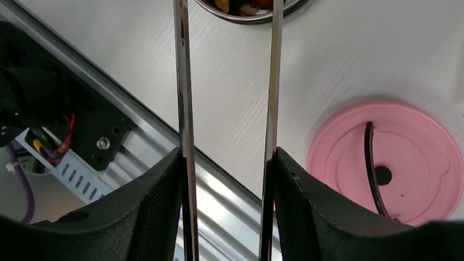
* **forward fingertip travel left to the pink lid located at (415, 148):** 6.1 cm
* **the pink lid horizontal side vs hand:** right
